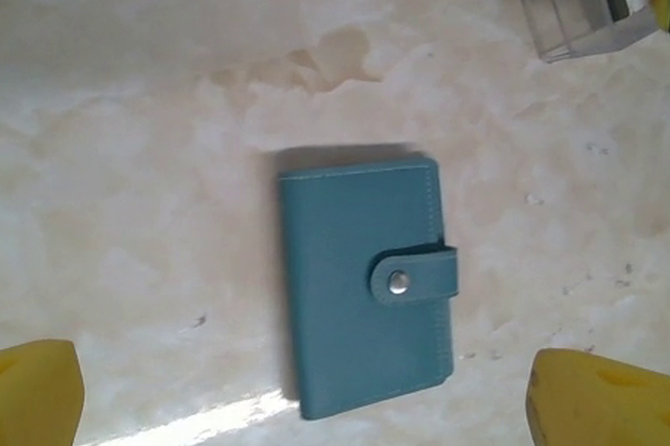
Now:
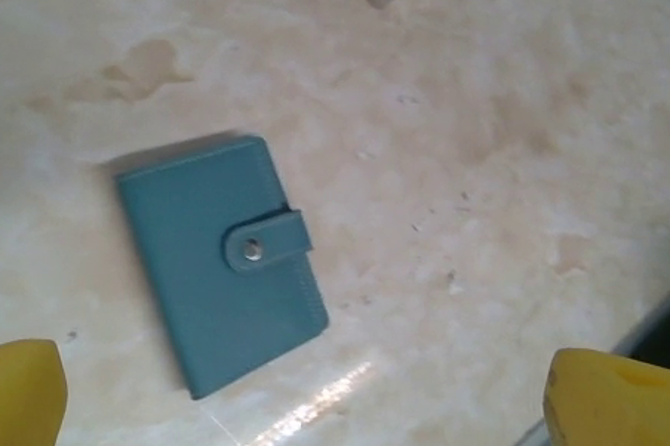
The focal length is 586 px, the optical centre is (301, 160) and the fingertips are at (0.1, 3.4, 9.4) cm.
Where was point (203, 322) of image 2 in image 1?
[332, 344]
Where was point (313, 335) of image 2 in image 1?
[434, 383]
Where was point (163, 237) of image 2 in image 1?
[313, 248]
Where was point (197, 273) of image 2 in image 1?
[337, 293]
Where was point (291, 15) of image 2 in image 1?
[497, 29]
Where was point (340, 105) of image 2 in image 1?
[523, 140]
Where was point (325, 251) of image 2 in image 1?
[467, 295]
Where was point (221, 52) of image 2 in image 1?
[415, 56]
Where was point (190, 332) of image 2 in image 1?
[316, 351]
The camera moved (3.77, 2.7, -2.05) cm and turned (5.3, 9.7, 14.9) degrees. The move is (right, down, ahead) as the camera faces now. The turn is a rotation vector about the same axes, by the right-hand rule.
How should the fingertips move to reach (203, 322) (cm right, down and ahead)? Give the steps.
Same point in image 1: (332, 344)
Lens distortion: small
With the camera's turn undone = (332, 344) rotated by (-5.3, -9.7, -14.9) degrees = (288, 403)
Disparity in x = 288 − 203 = 85 px
Pixels from centre = 288 − 301 = -13 px
Depth = (focal length × move right − pixels from centre × move ahead) / disparity = (586 × 3.77 − (-13) × (-2.05)) / 85 = (2209.22 − 26.65) / 85 = 2182.57 / 85 = 25.7 cm
Right of the camera = (x − centre x) × depth / focal length = (203 − 301) × 25.7 / 586 = -4.3 cm
Down from the camera = (y − centre y) × depth / focal length = (322 − 160) × 25.7 / 586 = 7.1 cm
Offset = (right, down, depth) − fingertips = (-4.3, 7.1, 25.7) − (0.1, 3.4, 9.4) = (-4.4, 3.7, 16.3) cm
Between the fingers? no
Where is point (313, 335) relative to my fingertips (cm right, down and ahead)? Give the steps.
Same point in image 1: (434, 383)
Lens distortion: small
With the camera's turn undone = (434, 383) rotated by (-5.3, -9.7, -14.9) degrees = (396, 409)
Disparity in x = 396 − 313 = 83 px
Pixels from centre = 396 − 301 = 95 px
Depth = (focal length × move right − pixels from centre × move ahead) / disparity = (586 × 3.77 − 95 × (-2.05)) / 83 = (2209.22 − (-194.75)) / 83 = 2403.97 / 83 = 29.0 cm
Right of the camera = (x − centre x) × depth / focal length = (313 − 301) × 29.0 / 586 = 0.6 cm
Down from the camera = (y − centre y) × depth / focal length = (335 − 160) × 29.0 / 586 = 8.7 cm
Offset = (right, down, depth) − fingertips = (0.6, 8.7, 29.0) − (0.1, 3.4, 9.4) = (0.5, 5.3, 19.6) cm
Between the fingers? no
